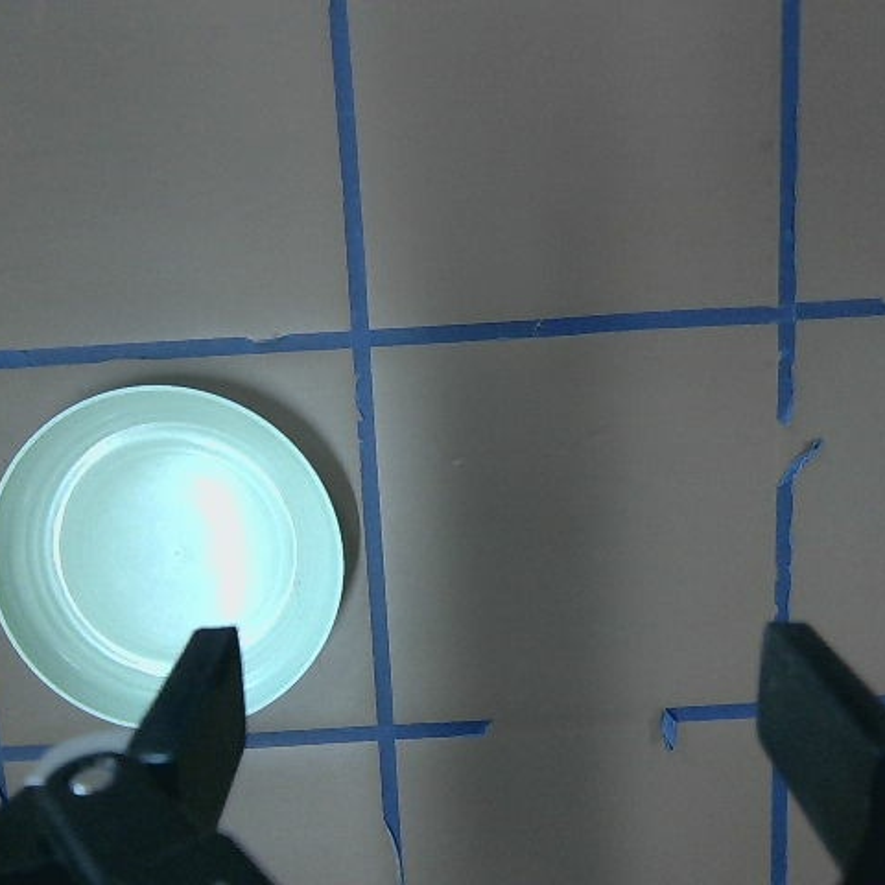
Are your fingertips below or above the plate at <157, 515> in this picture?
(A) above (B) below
B
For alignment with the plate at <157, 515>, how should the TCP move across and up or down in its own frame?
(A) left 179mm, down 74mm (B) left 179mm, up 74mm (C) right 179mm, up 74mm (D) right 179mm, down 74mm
A
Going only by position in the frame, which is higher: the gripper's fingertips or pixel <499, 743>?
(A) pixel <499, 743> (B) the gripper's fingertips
B
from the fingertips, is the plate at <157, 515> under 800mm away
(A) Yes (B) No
A
